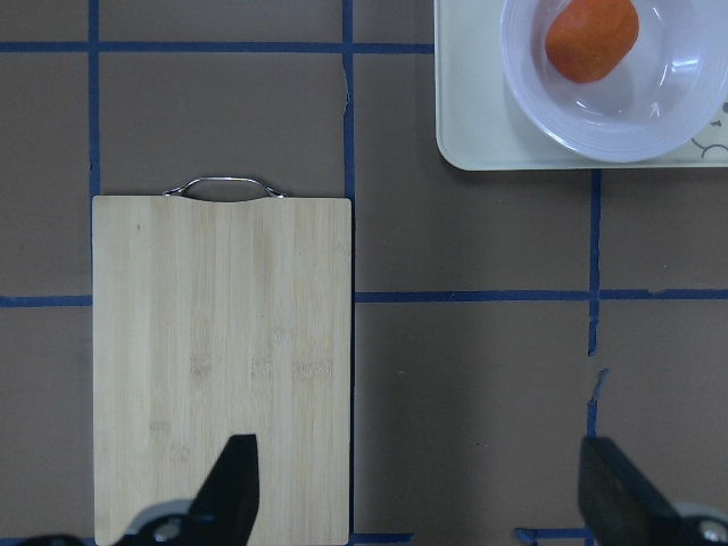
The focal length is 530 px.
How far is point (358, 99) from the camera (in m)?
0.503
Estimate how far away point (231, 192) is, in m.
0.500
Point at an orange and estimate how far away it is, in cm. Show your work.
Location: (592, 38)
Endpoints: (545, 42), (636, 42)
Span in the image = 636 − 545 = 91 px
True span ≈ 7.5 cm
Distance = focal length × true span / span in the image = 530 × 7.5 / 91 = 43.7 cm
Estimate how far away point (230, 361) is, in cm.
49.9
